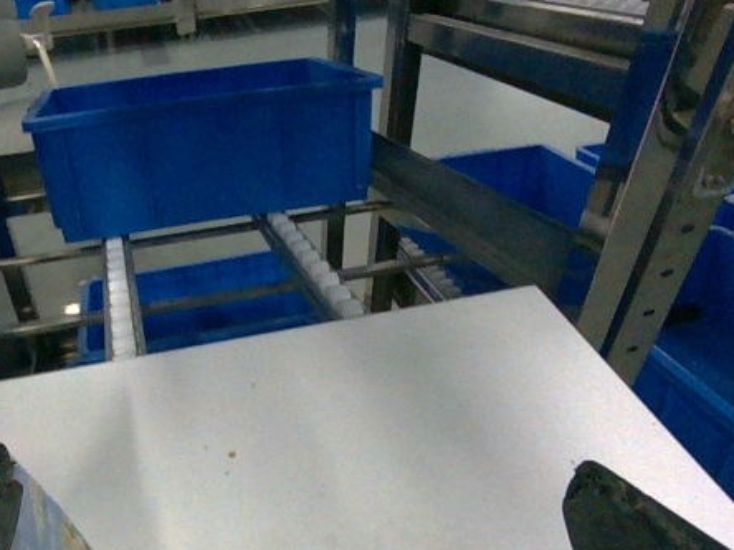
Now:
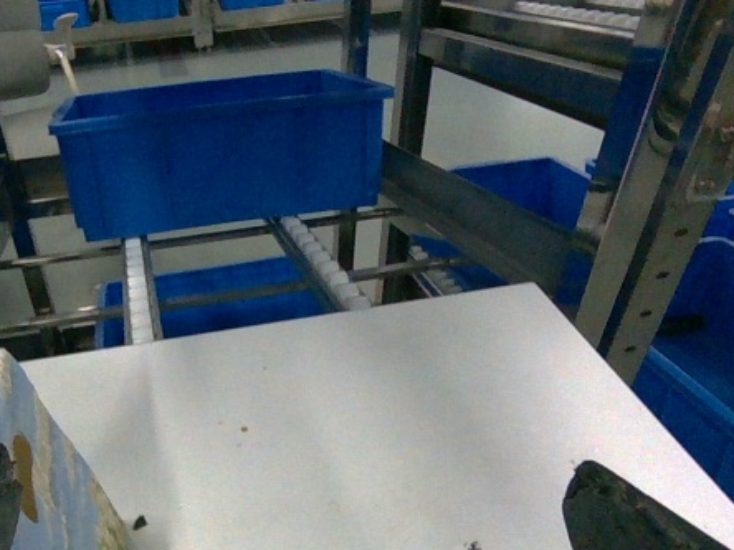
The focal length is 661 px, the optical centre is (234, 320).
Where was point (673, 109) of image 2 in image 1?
[679, 99]
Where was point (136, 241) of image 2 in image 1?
[117, 242]
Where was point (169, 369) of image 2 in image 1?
[150, 388]
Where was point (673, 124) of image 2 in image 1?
[679, 115]
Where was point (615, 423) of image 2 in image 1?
[628, 440]
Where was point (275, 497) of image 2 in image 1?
[266, 532]
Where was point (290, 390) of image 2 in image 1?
[280, 409]
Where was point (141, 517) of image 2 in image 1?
out of view
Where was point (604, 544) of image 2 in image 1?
on the gripper
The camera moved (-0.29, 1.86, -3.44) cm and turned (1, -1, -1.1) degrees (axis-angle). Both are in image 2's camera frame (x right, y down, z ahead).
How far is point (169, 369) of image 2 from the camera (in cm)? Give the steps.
Match in image 1: (150, 388)
Lens distortion: small
Without the rotation = (150, 388) rotated by (-1, 1, 1.1) degrees = (160, 398)
Parallax in y = 398 − 369 = 29 px
Pixels from centre = 398 − 320 = 78 px
Depth = (focal length × move down − pixels from centre × move ahead) / parallax = (661 × 1.86 − 78 × (-3.44)) / 29 = (1229.46 − (-268.32)) / 29 = 1497.78 / 29 = 51.6 cm
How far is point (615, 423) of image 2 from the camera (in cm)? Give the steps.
Match in image 1: (628, 440)
Lens distortion: small
Without the rotation = (628, 440) rotated by (-1, 1, 1.1) degrees = (643, 461)
Parallax in y = 461 − 423 = 38 px
Pixels from centre = 461 − 320 = 141 px
Depth = (focal length × move down − pixels from centre × move ahead) / parallax = (661 × 1.86 − 141 × (-3.44)) / 38 = (1229.46 − (-485.04)) / 38 = 1714.5 / 38 = 45.1 cm
